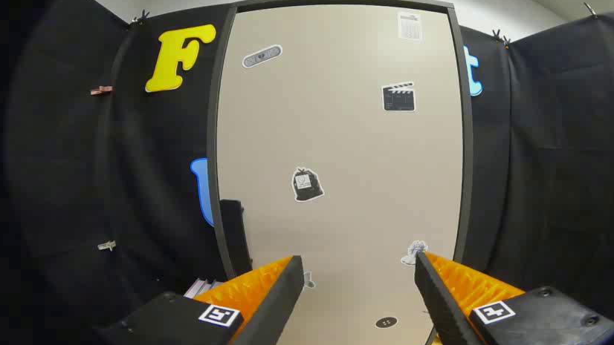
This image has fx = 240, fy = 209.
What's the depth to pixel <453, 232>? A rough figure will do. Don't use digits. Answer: Twenty-seven centimetres
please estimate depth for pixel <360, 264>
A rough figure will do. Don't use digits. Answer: Thirty centimetres
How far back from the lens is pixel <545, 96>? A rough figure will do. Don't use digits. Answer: Forty-nine centimetres
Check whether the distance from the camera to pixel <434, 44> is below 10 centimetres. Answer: Nope
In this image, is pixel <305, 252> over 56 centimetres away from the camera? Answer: Nope
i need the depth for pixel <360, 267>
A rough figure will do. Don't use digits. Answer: Thirty centimetres
